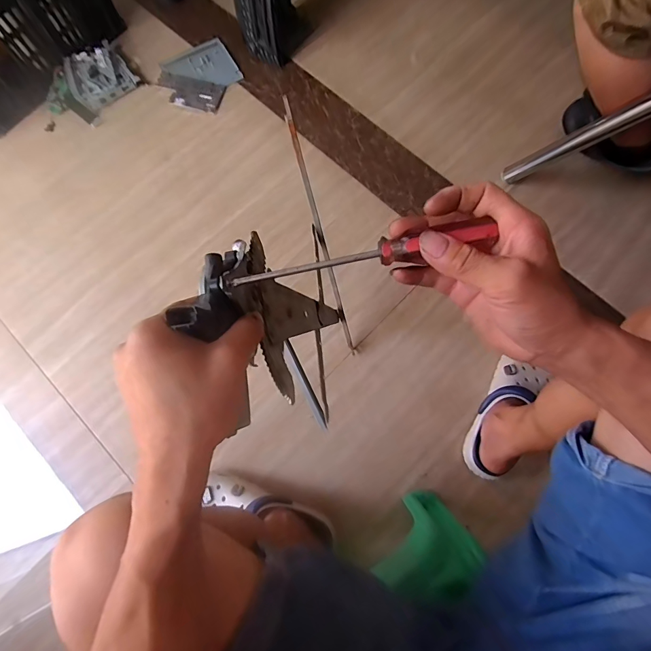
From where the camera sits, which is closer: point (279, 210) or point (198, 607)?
point (198, 607)

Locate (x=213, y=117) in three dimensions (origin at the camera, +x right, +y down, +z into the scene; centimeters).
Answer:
(-28.4, -52.8, 96.5)

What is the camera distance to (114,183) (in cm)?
97.2

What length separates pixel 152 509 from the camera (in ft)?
0.743

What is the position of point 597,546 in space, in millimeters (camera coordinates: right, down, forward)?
(254, 206, 355)

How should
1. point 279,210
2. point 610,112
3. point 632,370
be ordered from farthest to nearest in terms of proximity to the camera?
point 279,210 → point 610,112 → point 632,370

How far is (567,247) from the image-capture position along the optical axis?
2.711ft

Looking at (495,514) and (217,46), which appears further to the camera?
(217,46)

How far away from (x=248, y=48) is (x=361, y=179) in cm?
49.0

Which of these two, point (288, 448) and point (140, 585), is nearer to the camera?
point (140, 585)

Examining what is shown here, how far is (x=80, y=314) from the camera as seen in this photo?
2.905 feet

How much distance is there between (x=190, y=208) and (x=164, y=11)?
2.087ft

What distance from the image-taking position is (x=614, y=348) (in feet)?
0.832

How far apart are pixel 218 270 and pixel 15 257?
92.5 centimetres

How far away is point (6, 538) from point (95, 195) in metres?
1.145

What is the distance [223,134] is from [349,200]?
0.364 metres

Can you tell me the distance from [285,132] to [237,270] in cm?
73.8

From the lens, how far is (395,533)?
2.469 feet

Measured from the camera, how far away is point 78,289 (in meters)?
0.906

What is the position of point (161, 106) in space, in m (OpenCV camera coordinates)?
(-0.421, -0.563, 0.977)

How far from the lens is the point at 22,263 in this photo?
0.924 meters

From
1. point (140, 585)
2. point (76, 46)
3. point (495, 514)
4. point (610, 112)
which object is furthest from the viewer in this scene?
point (76, 46)

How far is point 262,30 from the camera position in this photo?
93.0 centimetres
